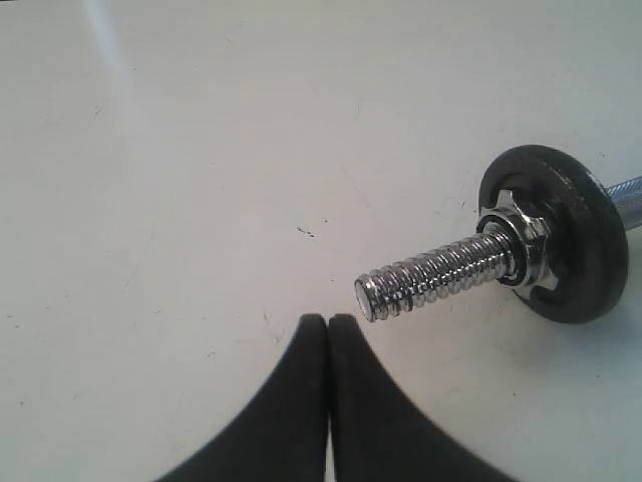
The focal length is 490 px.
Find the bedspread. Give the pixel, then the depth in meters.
Not in frame
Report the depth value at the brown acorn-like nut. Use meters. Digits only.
Brown acorn-like nut not visible
Locate a star-shaped collar nut and estimate the distance from the camera (meters).
(523, 243), 0.230 meters
So how far away from us is point (357, 82) in this picture in meters? Digits only.
0.455
